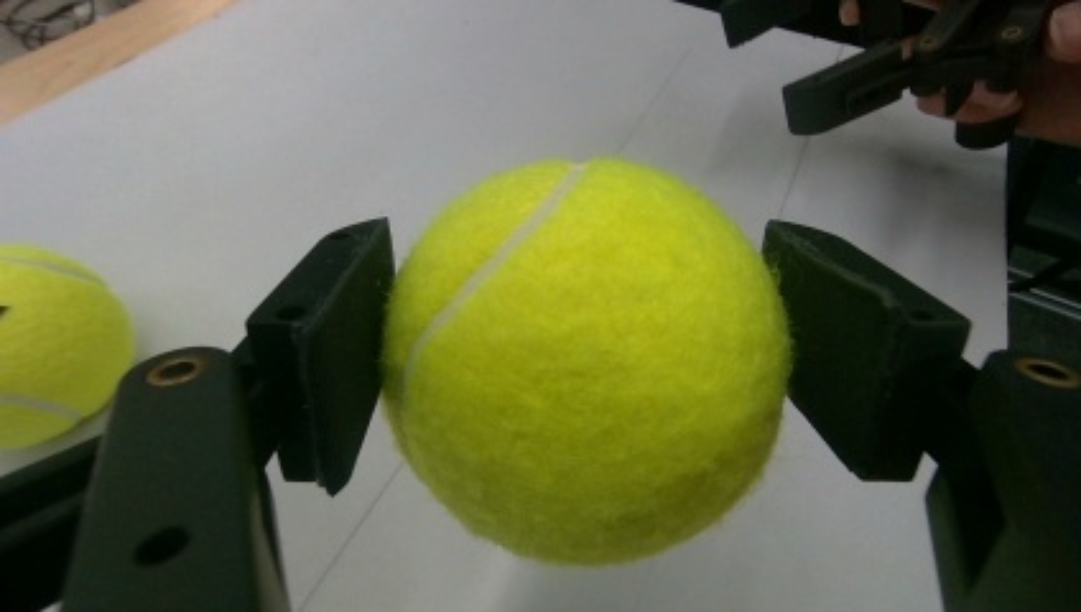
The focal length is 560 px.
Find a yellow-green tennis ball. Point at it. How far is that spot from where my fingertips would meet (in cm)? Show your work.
Where the fingertips would meet: at (564, 281), depth: about 10.8 cm
Yellow-green tennis ball: at (65, 325), depth: about 17.2 cm
Forward = object depth - fingertip depth = 17.2 - 10.8 = 6.4 cm
Right of the fingertips: about -15.4 cm
Down from the fingertips: about 1.1 cm
Total distance = sqrt(forward^2 + right^2 + down^2) = sqrt(6.4^2 + (-15.4)^2 + 1.1^2) = 16.7 cm
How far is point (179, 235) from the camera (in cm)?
25.7
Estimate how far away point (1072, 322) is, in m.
1.038
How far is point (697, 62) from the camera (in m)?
0.378
